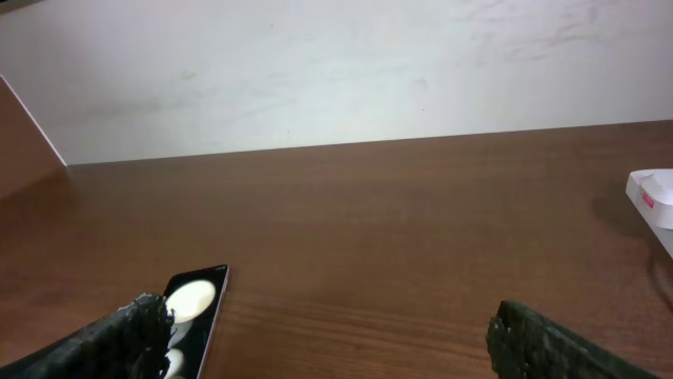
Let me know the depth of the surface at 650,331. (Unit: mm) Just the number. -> 240
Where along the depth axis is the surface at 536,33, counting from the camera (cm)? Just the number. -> 48
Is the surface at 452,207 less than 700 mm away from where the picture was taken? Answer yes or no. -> Yes.
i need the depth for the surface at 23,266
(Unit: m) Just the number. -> 0.51
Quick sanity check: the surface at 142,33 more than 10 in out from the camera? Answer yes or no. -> Yes.
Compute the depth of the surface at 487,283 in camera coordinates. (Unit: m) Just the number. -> 0.30
